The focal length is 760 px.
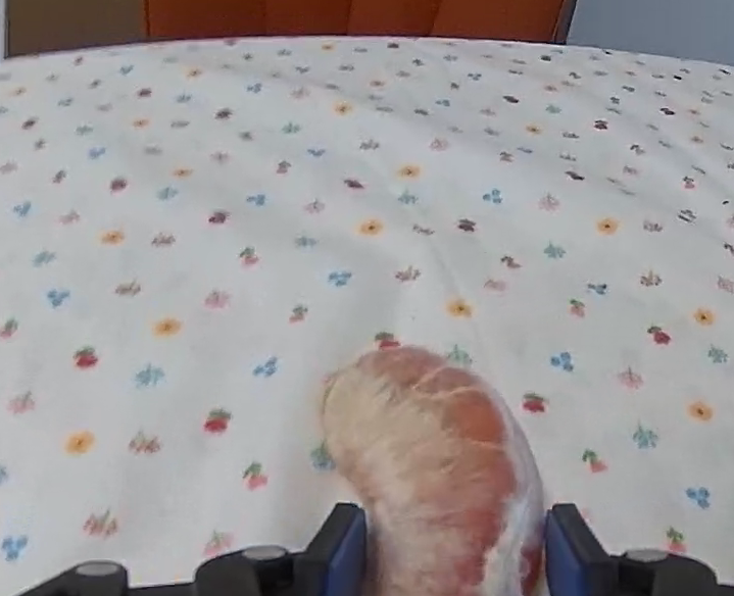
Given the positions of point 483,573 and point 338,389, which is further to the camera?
point 338,389

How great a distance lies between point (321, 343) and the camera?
0.22 m

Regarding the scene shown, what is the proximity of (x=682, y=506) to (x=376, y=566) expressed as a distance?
0.09 metres

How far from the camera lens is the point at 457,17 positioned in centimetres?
84.0

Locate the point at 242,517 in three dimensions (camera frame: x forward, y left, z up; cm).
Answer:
(17.1, 3.0, -5.1)

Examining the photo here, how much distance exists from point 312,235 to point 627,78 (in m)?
0.25

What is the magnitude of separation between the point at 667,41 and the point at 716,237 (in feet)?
4.53

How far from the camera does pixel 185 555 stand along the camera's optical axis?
0.531 ft

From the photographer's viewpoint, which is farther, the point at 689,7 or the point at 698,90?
the point at 689,7

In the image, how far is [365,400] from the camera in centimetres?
17.7

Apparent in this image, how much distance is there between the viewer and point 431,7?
853 millimetres

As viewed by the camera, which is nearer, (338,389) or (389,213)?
(338,389)

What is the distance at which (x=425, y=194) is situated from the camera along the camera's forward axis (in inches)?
11.26

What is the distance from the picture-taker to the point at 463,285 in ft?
0.80

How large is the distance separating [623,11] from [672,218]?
5.133 feet

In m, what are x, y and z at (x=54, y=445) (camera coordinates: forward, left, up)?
(0.181, 0.081, -0.036)

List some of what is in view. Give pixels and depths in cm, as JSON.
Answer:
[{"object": "peeled pomelo segment", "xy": [443, 519], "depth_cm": 14.3}]

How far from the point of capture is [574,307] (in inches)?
9.40
